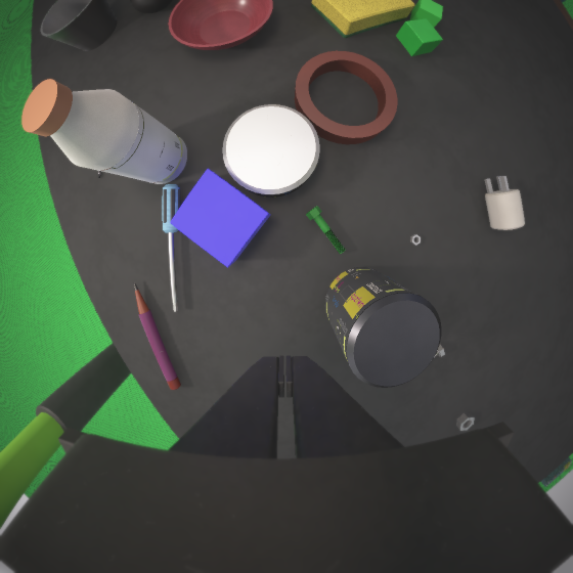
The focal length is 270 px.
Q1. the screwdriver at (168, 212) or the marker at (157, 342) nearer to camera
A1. That's the screwdriver.

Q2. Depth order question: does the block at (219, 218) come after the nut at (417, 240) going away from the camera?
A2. no

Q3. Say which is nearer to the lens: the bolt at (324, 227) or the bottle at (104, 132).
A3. The bottle, I think.

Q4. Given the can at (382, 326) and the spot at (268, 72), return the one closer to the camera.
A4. The can at (382, 326), it seems.

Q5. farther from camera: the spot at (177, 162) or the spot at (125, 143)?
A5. My answer is the spot at (177, 162).

